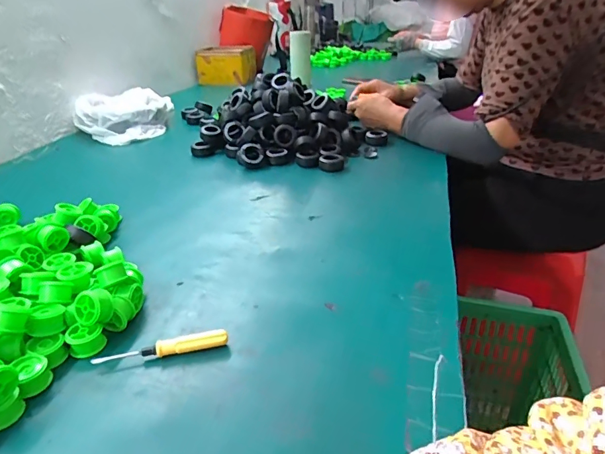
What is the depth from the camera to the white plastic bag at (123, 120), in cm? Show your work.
Edges: (73, 122), (174, 110)
Real size across the line of sight ≈ 26.4 cm
Size in pixels = √((174 − 73)² + (122 − 110)²) = 102 px
Focal length ≈ 430 px
Depth = focal length × real size / size in pixels = 430 × 26.4 / 102 = 111.3 cm
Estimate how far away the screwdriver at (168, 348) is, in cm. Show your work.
Edges: (90, 361), (228, 335)
Real size across the line of sight ≈ 13.6 cm
Size in pixels = √((228 − 90)² + (361 − 335)²) = 140 px
Depth = focal length × real size / size in pixels = 430 × 13.6 / 140 = 41.8 cm
